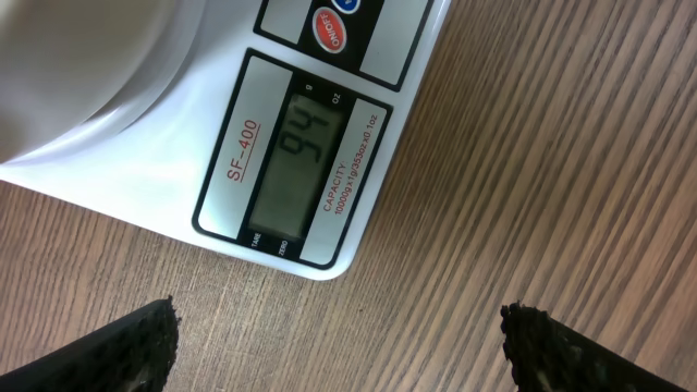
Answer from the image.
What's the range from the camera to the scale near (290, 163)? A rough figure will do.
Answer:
About 13 cm.
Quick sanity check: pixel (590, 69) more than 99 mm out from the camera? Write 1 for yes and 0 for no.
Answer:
1
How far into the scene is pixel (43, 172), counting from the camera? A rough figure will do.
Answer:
Looks like 12 cm.
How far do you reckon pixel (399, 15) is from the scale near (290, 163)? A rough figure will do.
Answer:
Around 7 cm.
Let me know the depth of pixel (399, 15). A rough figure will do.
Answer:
I'd estimate 13 cm.
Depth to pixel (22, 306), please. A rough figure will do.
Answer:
Somewhere near 15 cm.
